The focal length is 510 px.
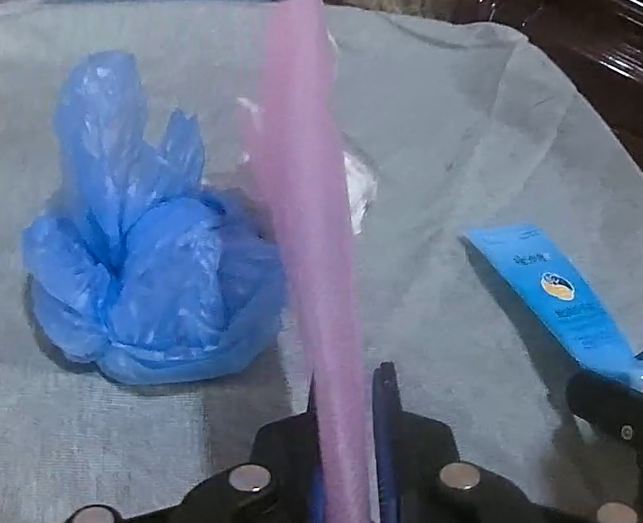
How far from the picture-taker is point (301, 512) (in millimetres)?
76

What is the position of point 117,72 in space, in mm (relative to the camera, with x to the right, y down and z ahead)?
(-78, -71, 173)

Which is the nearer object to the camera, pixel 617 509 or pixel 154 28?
pixel 617 509

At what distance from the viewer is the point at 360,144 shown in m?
0.286

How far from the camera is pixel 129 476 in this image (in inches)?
5.62

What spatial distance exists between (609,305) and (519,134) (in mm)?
144

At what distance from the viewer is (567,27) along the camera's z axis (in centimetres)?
118.4

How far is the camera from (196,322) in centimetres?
15.4

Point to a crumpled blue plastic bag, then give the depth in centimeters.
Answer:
[153,263], 16.1 centimeters

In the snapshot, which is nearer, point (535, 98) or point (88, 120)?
point (88, 120)

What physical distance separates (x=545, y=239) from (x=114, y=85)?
0.682 feet

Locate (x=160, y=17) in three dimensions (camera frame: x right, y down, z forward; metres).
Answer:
(-0.126, -0.186, 0.346)

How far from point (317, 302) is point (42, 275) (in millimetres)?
106

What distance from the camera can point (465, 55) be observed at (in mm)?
378

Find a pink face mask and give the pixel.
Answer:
(317, 213)

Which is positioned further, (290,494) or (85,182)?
(85,182)

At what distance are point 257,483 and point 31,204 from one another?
199 millimetres

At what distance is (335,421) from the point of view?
0.096 m

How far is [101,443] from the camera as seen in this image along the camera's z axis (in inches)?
5.84
